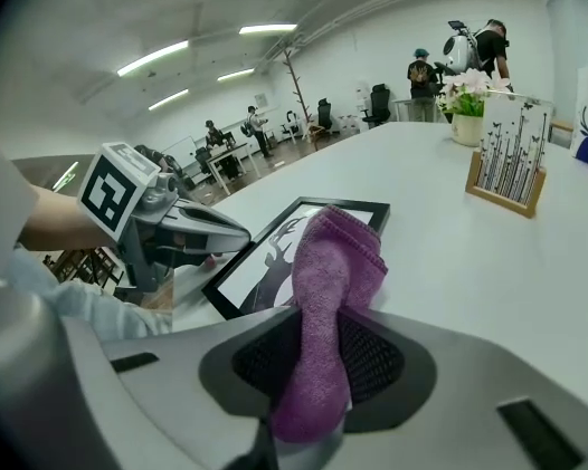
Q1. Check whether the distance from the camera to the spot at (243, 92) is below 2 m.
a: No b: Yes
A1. a

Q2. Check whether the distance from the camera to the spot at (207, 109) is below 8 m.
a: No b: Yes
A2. b

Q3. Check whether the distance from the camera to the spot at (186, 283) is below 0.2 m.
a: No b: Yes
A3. a

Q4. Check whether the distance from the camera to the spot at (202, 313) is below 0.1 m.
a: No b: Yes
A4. a

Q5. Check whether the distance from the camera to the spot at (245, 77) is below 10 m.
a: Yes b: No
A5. a

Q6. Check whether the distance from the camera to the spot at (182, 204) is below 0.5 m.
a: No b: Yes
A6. b

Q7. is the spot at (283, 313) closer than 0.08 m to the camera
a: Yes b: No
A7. b

